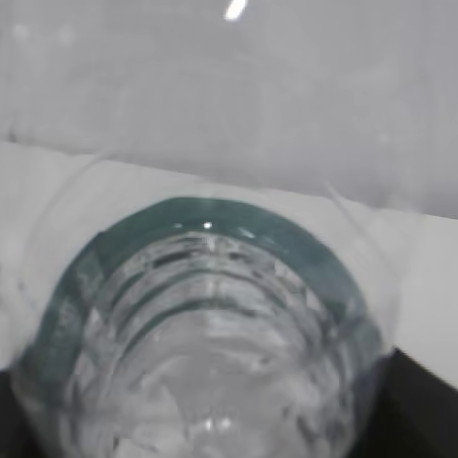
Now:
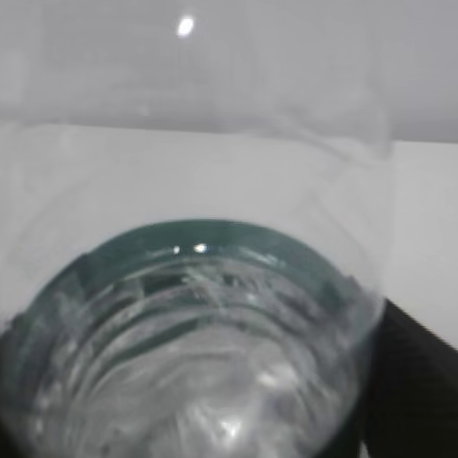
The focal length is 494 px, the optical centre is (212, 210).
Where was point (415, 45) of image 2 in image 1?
[414, 130]
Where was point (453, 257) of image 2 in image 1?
[426, 320]
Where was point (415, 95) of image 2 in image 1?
[412, 170]
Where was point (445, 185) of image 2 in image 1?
[428, 254]
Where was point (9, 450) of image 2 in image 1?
on the gripper
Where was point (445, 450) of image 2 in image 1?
on the gripper
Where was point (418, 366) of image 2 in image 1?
on the gripper
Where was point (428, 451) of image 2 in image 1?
on the gripper
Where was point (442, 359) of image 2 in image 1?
on the gripper
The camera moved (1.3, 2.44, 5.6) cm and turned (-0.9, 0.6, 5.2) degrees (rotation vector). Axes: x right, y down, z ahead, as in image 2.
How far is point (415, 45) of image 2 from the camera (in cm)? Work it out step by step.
In image 1: (414, 130)
Lens distortion: small
Without the rotation = (414, 130) rotated by (0.9, -0.6, -5.2) degrees = (400, 105)
Disparity in y = 105 − 45 = 60 px
Pixels from centre = 105 − 210 = -105 px
Depth = (focal length × move down − pixels from centre × move ahead) / disparity = (494 × 2.44 − (-105) × 5.6) / 60 = (1205.36 − (-588)) / 60 = 1793.36 / 60 = 29.9 cm
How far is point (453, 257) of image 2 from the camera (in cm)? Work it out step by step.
In image 1: (426, 320)
Lens distortion: small
Without the rotation = (426, 320) rotated by (0.9, -0.6, -5.2) degrees = (428, 292)
Disparity in y = 292 − 257 = 35 px
Pixels from centre = 292 − 210 = 82 px
Depth = (focal length × move down − pixels from centre × move ahead) / disparity = (494 × 2.44 − 82 × 5.6) / 35 = (1205.36 − 459.2) / 35 = 746.16 / 35 = 21.3 cm
